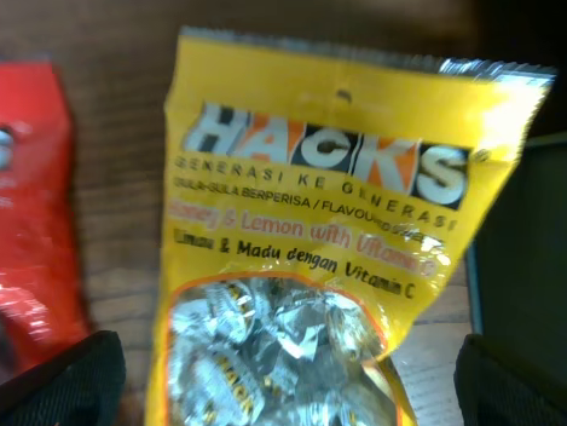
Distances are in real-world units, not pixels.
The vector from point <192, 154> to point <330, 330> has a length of 7.0 centimetres.
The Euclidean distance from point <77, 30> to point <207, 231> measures 9.1 centimetres.
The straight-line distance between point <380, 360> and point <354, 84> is 8.6 centimetres.
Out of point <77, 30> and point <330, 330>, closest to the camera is point <330, 330>.
